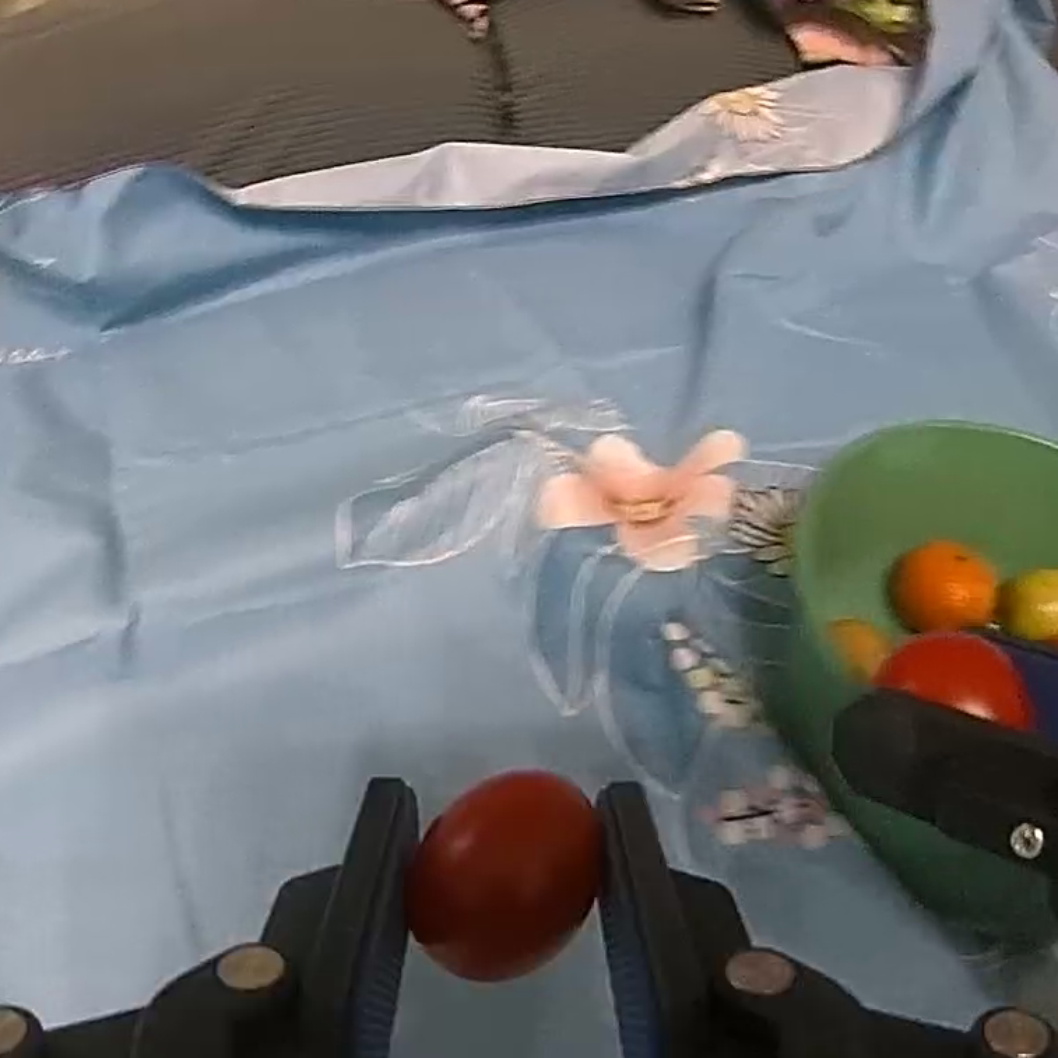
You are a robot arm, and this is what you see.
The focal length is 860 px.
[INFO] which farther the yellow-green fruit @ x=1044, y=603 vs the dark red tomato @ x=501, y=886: The yellow-green fruit.
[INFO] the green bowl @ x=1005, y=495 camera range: 317 millimeters.
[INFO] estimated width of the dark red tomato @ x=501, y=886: 29 millimeters.
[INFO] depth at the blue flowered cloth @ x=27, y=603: 285 millimeters.
